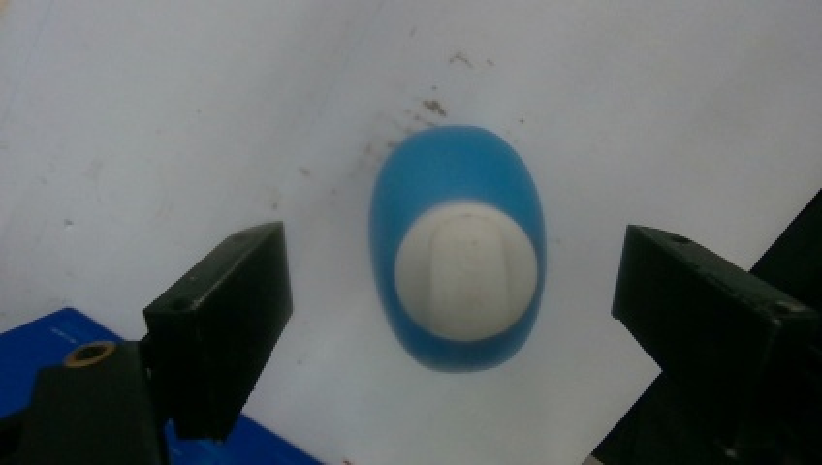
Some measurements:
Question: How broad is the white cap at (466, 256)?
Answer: 0.032 m

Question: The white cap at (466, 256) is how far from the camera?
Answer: 0.088 m

